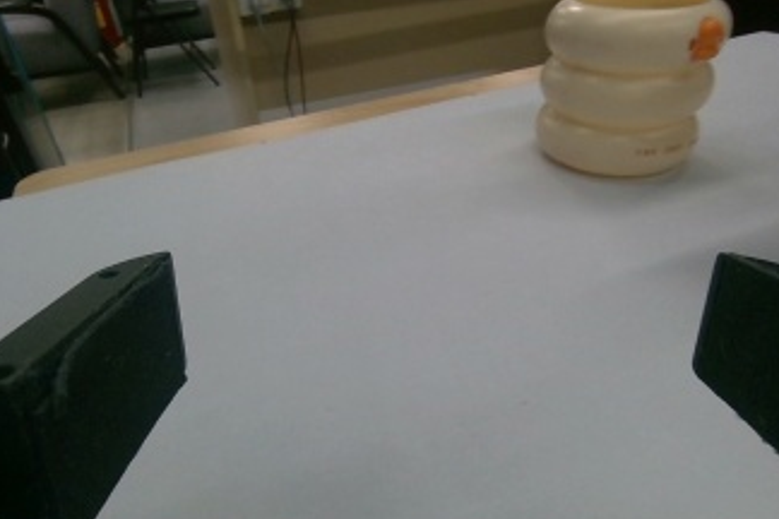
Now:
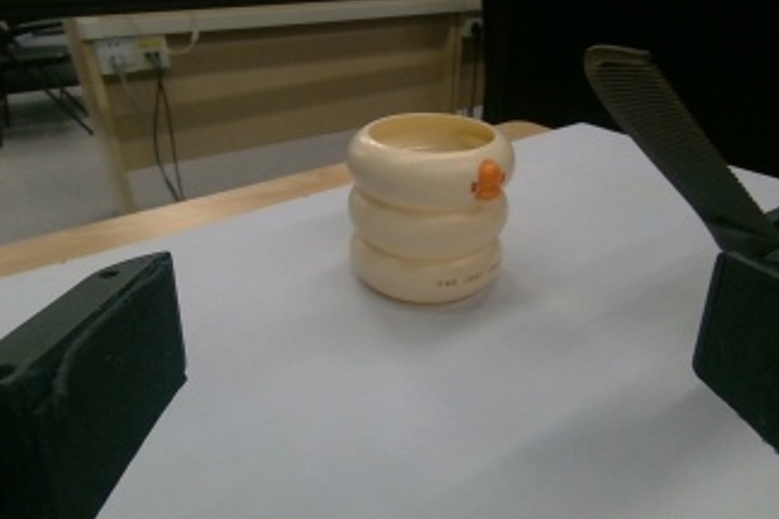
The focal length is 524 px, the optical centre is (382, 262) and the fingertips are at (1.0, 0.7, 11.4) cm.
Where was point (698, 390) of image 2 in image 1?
out of view
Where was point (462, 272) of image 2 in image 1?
[663, 142]
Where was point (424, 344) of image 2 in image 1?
[617, 209]
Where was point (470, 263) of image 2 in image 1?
[670, 133]
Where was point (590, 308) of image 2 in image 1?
out of view
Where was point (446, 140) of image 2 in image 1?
[658, 3]
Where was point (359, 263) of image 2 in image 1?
[546, 140]
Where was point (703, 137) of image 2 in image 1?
out of view
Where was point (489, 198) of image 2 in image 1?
[705, 57]
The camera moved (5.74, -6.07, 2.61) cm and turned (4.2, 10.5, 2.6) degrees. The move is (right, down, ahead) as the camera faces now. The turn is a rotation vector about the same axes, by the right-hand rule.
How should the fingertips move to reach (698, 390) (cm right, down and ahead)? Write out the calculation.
In image 1: out of view, so can't triangulate
Depth by eye ≈ 27.2 cm
Right of the camera ≈ 16.6 cm
Down from the camera ≈ 6.7 cm
From the fingertips = (right, down, depth) - fingertips = (16.6, 6.7, 27.2) - (1.0, 0.7, 11.4) = (15.6, 6.0, 15.8) cm
Would the fingertips close on that exact spot? no
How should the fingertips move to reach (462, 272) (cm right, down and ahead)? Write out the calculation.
In image 1: (663, 142)
Lens distortion: small
Without the rotation = (663, 142) rotated by (-4.2, -10.5, -2.6) degrees = (542, 180)
Disparity in y = 180 - 272 = -92 px
Pixels from centre = 180 - 262 = -82 px
Depth = (focal length · move down - pixels from centre · move ahead) / disparity = (524 · (-6.07) - (-82) · 2.61) / (-92) = (-3180.68 - (-214.02)) / (-92) = -2966.66 / (-92) = 32.2 cm
Right of the camera = (x - centre x) · depth / focal length = (462 - 382) · 32.2 / 524 = 4.9 cm
Down from the camera = (y - centre y) · depth / focal length = (272 - 262) · 32.2 / 524 = 0.6 cm
From the fingertips = (right, down, depth) - fingertips = (4.9, 0.6, 32.2) - (1.0, 0.7, 11.4) = (3.9, -0.1, 20.8) cm
Would the fingertips close on that exact spot? no
